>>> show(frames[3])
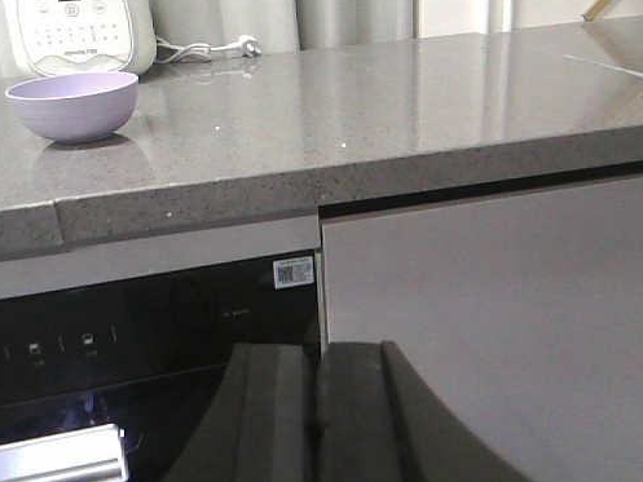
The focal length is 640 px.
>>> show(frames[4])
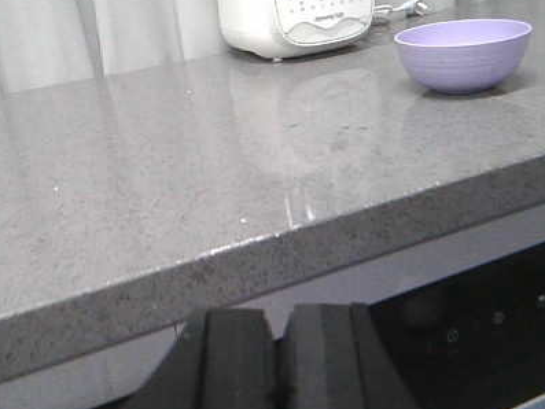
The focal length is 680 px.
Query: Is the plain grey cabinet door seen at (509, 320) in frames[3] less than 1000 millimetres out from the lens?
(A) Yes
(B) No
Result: A
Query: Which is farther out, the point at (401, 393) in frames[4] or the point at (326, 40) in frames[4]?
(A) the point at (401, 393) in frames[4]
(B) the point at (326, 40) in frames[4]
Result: B
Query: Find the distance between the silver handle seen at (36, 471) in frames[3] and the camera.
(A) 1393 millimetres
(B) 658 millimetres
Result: B
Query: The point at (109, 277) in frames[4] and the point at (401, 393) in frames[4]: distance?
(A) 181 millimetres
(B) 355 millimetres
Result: B
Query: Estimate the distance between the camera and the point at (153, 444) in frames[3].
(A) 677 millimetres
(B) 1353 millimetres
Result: A
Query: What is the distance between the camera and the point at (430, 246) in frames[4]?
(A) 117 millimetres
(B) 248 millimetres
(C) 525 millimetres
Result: C
